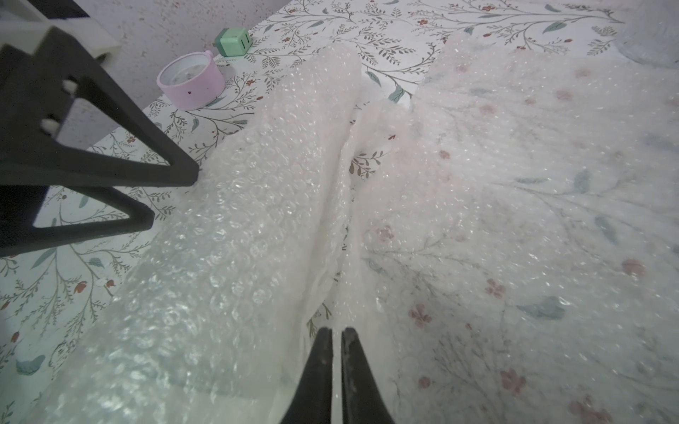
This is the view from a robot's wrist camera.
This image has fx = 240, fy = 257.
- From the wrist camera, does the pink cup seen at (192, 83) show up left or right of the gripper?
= left
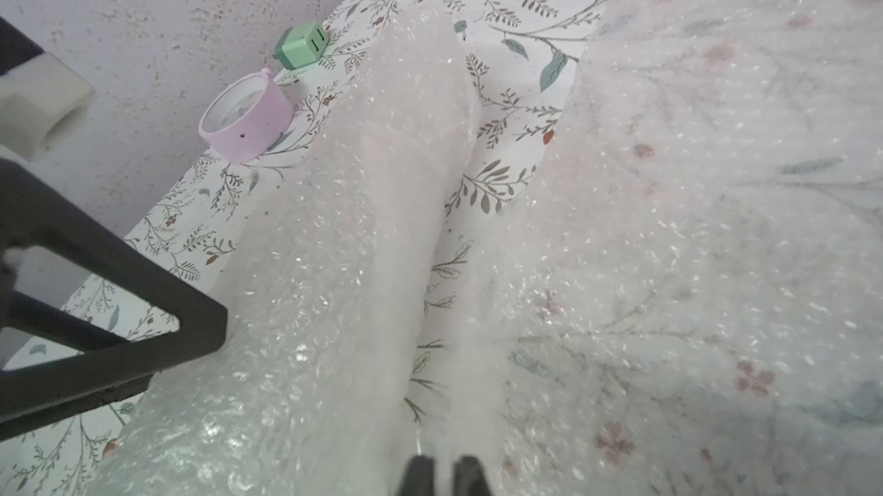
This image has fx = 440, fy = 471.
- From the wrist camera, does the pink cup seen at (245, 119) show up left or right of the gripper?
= left
